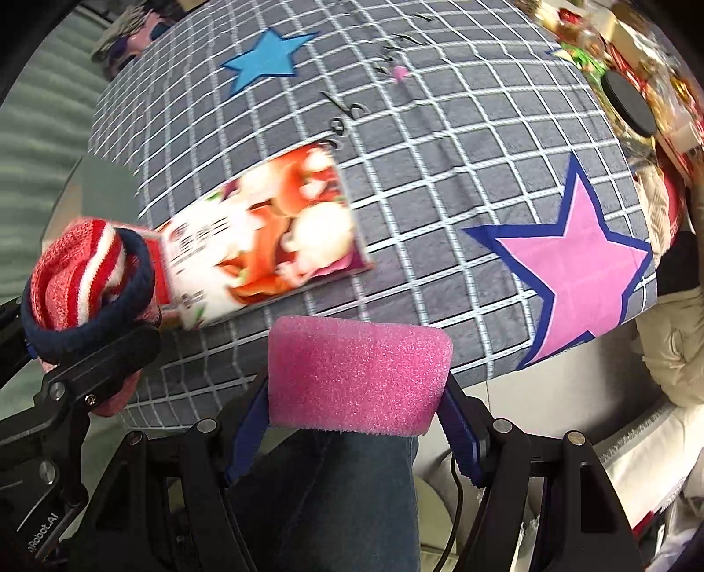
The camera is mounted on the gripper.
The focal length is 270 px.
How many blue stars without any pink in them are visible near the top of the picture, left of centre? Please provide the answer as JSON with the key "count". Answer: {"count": 1}
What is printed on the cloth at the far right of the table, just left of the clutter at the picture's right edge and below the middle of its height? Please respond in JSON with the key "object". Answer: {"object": "a large pink star with a dark blue border"}
Give the depth of the sponge seen at (359,374) relative to the camera. Answer: about 9.6 centimetres
ok so the surface at (396,221) and the surface at (342,430), which one is further away from the camera in this shot Answer: the surface at (396,221)
So how far away from us is the surface at (317,210) in this picture? Answer: about 15.8 centimetres
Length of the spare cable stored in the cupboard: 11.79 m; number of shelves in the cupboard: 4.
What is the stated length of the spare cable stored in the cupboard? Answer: The stated length of the spare cable is 11.79 m.
From where this photo was taken, how far away is the surface at (239,89)? Answer: about 22.4 centimetres
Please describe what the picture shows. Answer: The picture shows a black gripper holding a pink sponge near a table covered with a grey checked cloth, on which a box with a colourful printed design is lying, while a second gripper at the left holds a red and white striped fabric item.
